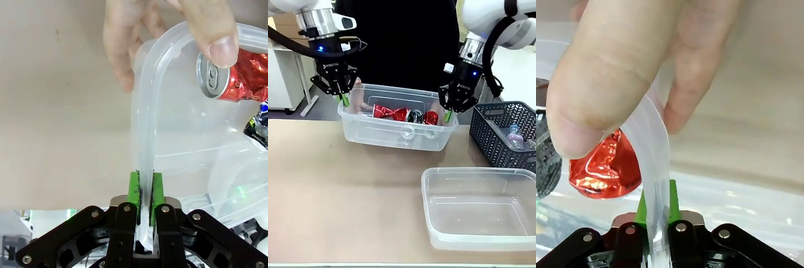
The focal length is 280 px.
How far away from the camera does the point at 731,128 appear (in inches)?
12.70

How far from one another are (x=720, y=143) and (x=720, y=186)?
7.4cm

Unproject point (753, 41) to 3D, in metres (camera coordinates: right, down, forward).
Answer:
(0.084, -0.092, 0.256)

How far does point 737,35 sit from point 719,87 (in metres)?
0.062

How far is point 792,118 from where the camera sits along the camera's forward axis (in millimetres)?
293

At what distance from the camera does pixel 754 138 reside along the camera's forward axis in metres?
0.322

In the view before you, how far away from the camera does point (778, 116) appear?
0.974 feet

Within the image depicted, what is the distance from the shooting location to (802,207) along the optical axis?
354mm

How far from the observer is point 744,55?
0.267m

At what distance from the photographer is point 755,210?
372mm

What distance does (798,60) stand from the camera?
0.254m

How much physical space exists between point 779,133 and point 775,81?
6.7 cm

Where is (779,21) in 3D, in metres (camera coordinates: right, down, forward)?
(0.107, -0.108, 0.237)

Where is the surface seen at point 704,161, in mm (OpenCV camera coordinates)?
(45, 36, 362)

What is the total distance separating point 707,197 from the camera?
0.385 meters
